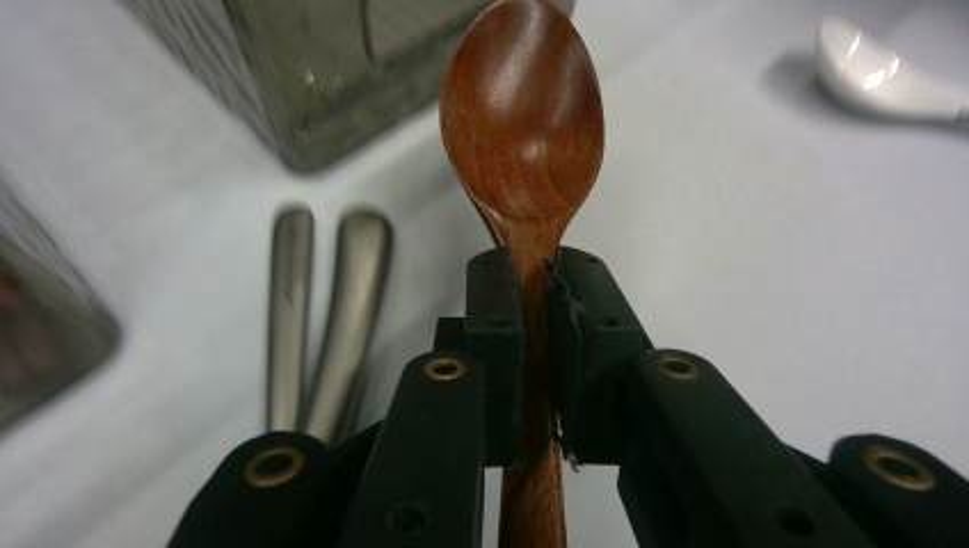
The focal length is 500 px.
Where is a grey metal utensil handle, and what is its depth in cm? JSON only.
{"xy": [364, 245], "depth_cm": 15.8}
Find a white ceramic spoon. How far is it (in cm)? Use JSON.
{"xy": [883, 85], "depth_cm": 21.3}
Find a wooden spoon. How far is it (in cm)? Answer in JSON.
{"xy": [522, 131], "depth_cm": 10.9}
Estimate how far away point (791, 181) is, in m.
0.20
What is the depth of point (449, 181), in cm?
18.1
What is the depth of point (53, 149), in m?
0.17
